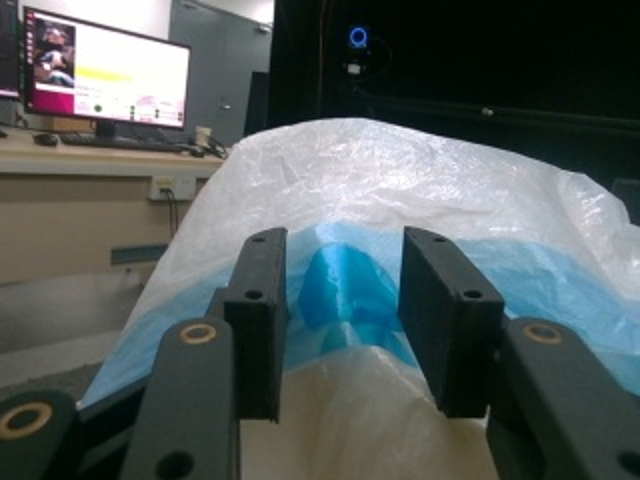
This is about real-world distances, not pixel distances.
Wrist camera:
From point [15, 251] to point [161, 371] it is one hundred forty-nine centimetres.
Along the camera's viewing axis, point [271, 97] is one hundred forty-one centimetres out.
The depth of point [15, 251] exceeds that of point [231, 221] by one hundred eleven centimetres.
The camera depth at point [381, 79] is one hundred forty-nine centimetres.
